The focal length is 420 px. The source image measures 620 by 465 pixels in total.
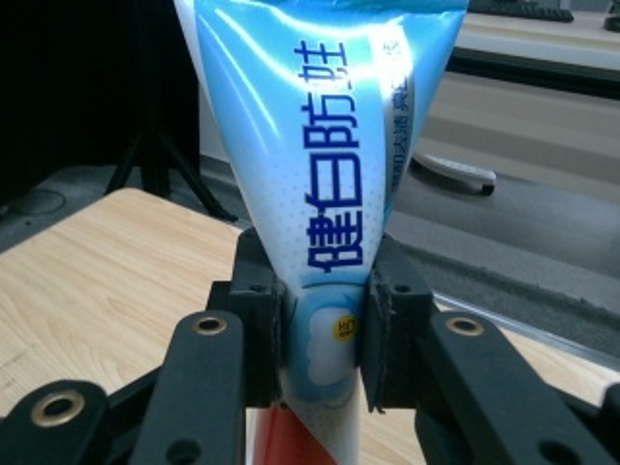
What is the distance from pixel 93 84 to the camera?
4.925 feet

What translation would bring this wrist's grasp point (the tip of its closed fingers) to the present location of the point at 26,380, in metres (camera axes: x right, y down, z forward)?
(-0.241, 0.120, 0.225)

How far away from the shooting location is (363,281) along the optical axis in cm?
8.3

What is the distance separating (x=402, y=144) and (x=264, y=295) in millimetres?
38

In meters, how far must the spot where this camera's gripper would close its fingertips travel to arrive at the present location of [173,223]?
0.466

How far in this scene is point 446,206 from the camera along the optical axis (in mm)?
1790

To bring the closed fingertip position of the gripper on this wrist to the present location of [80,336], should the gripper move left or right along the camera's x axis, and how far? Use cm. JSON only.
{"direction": "left", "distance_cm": 21.7}

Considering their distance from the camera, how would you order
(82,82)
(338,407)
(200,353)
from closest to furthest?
(200,353), (338,407), (82,82)

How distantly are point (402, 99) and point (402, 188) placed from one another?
1852 millimetres

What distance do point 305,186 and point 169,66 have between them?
1.515 m

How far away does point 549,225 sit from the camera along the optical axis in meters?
1.736

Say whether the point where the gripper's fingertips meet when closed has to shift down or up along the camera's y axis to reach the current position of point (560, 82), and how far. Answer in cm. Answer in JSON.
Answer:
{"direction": "up", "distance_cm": 34.3}

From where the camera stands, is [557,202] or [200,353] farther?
[557,202]

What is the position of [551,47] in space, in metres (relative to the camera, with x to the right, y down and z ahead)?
(0.572, -0.442, 1.051)

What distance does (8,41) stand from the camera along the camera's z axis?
117.3 cm

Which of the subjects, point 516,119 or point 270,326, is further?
point 516,119

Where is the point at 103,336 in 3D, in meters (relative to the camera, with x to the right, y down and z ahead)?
(-0.197, 0.099, 0.384)

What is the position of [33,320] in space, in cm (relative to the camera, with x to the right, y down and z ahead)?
(-27.1, 8.7, 38.9)

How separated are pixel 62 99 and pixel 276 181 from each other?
165.4 centimetres

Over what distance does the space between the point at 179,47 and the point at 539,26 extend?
43.06 inches

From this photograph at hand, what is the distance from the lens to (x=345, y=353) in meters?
0.087

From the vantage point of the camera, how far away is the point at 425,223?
5.463 ft

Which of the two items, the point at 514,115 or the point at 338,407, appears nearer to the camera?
the point at 338,407

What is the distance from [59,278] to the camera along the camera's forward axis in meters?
0.439

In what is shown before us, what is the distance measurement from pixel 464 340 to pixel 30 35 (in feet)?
5.189

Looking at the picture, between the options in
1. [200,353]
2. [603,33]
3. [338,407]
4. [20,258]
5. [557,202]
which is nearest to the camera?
[200,353]

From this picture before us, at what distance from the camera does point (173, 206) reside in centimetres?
57.6
